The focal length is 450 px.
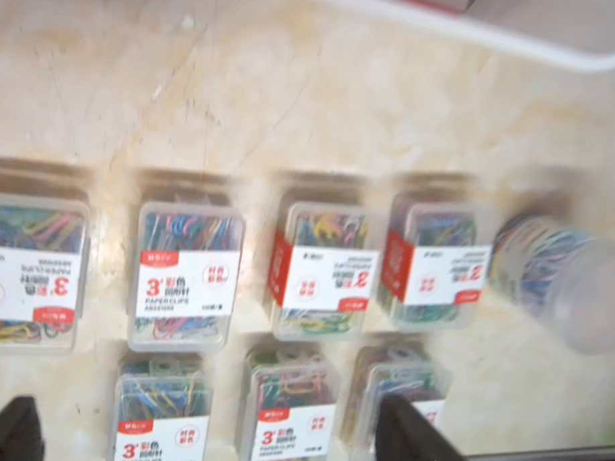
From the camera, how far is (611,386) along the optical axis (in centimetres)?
42.3

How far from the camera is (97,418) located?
252 mm

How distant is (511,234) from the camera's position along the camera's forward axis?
12.38 inches

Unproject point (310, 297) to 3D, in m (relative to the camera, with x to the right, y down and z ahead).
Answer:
(-0.001, 0.031, 0.248)

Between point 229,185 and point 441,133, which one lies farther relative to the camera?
point 441,133

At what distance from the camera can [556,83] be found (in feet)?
0.959

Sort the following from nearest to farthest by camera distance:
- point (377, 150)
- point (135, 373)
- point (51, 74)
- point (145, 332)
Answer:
point (51, 74)
point (145, 332)
point (135, 373)
point (377, 150)

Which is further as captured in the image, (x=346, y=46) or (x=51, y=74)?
(x=346, y=46)

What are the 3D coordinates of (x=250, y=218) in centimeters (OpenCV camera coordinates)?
(-3.2, -0.7, 24.4)

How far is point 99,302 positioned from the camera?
0.226m

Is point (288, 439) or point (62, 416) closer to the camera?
point (62, 416)

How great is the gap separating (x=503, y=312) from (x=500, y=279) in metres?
0.038

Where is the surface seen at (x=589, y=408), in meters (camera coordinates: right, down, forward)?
(0.204, 0.122, 0.423)

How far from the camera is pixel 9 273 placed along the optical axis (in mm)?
178

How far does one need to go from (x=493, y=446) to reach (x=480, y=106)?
9.66 inches

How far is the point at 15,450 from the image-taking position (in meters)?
0.080

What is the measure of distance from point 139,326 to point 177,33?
0.132 meters

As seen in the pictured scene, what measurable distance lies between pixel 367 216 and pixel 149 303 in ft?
0.387

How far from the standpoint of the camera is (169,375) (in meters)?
0.244

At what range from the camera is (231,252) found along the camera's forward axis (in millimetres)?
220

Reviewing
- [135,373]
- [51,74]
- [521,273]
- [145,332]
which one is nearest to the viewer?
[51,74]

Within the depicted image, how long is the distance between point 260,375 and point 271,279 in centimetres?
5.1

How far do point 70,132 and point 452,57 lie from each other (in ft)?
0.663
